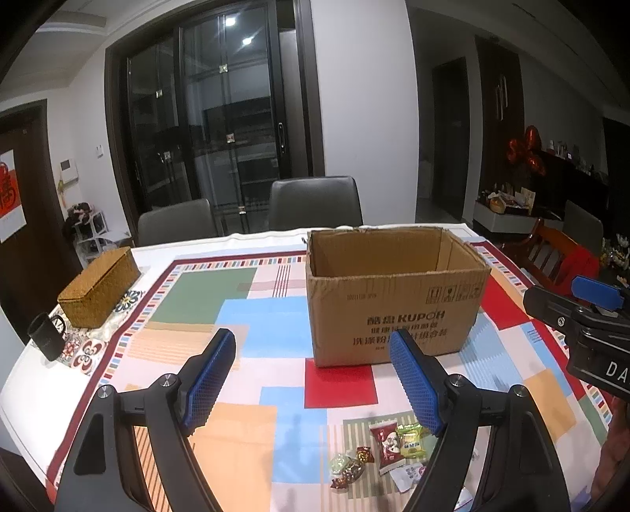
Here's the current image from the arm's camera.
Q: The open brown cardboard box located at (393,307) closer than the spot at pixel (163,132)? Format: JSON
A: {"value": true}
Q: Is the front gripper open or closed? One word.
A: Open
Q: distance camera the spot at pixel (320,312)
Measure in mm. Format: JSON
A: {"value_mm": 267}
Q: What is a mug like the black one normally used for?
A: A mug is normally used for drinking beverages.
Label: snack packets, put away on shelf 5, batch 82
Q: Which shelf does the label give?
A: The label gives shelf 5.
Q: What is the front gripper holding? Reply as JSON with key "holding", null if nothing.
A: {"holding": null}
